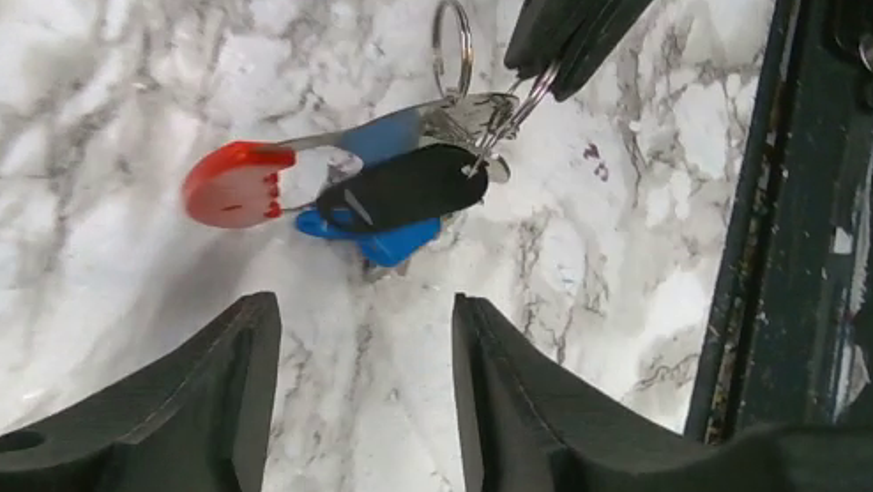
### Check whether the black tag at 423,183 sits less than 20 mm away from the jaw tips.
No.

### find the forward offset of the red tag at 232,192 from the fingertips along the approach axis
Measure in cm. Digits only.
5.0

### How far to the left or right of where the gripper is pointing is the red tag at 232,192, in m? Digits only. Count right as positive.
-0.039

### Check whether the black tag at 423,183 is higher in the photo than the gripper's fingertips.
Yes.

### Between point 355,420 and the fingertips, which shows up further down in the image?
Point 355,420.

